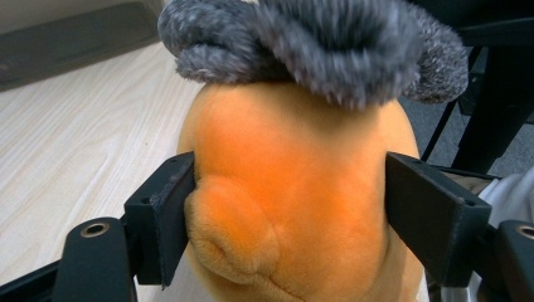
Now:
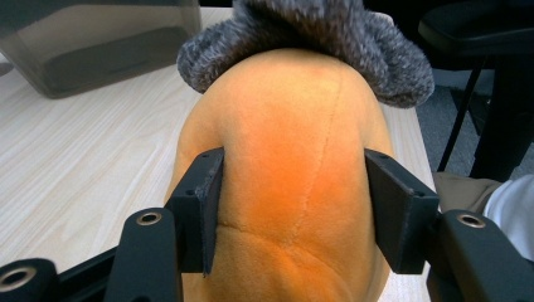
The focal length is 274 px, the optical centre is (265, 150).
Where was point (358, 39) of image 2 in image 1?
moved
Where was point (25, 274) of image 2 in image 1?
on the gripper
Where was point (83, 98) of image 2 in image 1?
[25, 93]
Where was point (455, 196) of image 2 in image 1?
hidden
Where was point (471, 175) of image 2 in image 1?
[453, 167]
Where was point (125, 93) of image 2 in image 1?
[75, 87]
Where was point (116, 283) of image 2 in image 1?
on the gripper
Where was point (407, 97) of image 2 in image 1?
moved
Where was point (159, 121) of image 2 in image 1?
[113, 123]
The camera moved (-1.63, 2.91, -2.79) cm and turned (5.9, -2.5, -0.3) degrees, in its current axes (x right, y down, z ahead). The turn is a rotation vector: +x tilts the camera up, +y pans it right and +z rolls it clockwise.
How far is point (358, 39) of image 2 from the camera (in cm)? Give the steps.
Same point in image 1: it moved, so can't triangulate
Estimated depth ~ 12.3 cm
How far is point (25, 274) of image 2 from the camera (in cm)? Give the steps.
Same point in image 1: it moves with the camera, so can't triangulate
Estimated depth ~ 5.1 cm
